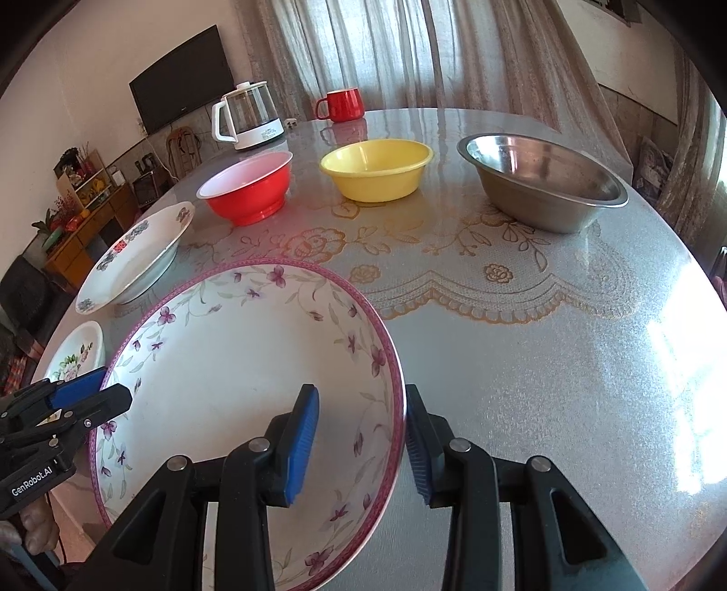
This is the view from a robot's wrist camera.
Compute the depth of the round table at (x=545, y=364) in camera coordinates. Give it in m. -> 0.127 meters
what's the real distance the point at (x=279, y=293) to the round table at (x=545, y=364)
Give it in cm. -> 16.2 centimeters
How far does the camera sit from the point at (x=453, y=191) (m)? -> 0.255 meters
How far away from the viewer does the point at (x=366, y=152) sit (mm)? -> 276 millimeters
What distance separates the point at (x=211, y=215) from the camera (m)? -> 0.327 meters
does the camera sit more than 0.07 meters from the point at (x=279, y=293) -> Yes
